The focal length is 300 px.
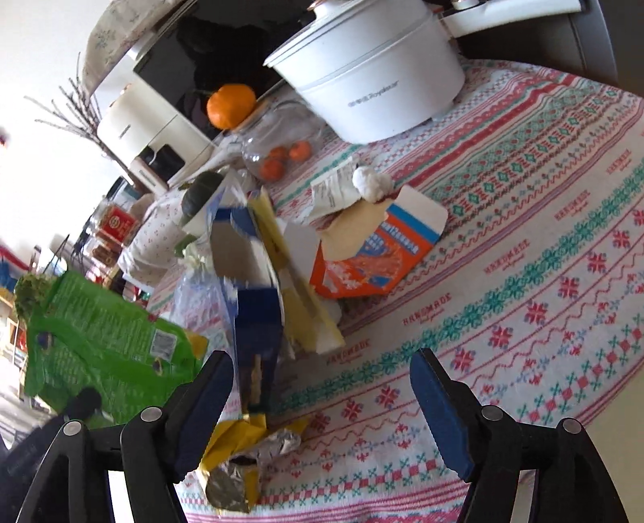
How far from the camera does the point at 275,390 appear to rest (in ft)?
0.843

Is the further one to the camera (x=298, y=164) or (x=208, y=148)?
(x=208, y=148)

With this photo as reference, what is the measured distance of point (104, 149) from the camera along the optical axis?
67.5cm

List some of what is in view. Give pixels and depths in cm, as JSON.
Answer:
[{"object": "torn blue carton", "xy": [254, 306], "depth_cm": 12.9}, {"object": "orange carton", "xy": [374, 254], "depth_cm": 26.9}, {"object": "yellow wrapper", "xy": [238, 455], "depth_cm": 19.6}, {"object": "white pot", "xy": [374, 77], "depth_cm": 27.7}]

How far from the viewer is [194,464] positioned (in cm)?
5.5

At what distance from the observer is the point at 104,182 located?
85.0cm

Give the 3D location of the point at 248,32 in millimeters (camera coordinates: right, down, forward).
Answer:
(-132, -427, 399)

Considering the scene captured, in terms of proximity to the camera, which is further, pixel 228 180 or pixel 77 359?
pixel 228 180

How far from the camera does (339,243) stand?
31.2 centimetres

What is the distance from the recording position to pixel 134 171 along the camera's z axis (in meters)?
0.573

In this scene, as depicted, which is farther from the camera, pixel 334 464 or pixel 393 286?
pixel 393 286

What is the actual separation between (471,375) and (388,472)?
81 mm

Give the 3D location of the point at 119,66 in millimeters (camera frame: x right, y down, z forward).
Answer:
(-632, -635, 605)

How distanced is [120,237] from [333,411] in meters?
0.800

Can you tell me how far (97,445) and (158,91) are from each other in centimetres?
61.0

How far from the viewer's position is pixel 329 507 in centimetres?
15.9

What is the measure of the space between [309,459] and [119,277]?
85.3 centimetres

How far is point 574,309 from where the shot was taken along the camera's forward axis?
0.135 m
